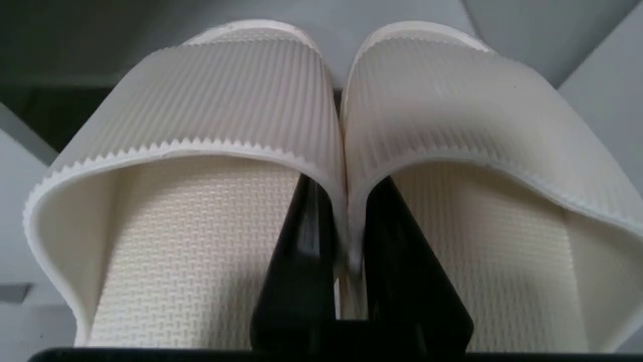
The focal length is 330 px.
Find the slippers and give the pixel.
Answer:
[201, 151]

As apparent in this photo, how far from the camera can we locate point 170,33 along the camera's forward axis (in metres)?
0.228

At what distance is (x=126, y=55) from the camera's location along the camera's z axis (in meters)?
0.226

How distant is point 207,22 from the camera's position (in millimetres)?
228
